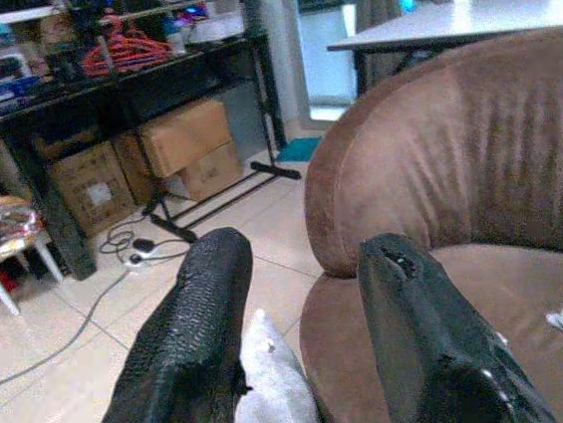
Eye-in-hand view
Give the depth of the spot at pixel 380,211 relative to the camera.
76.7 cm

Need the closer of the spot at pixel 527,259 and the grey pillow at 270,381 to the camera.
the grey pillow at 270,381

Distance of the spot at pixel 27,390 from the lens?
121.2 cm

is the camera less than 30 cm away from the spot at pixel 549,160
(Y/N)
N

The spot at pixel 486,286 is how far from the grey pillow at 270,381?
40.0 cm

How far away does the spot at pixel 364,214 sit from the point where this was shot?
75.4 cm

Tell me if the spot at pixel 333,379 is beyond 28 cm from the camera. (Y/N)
Y

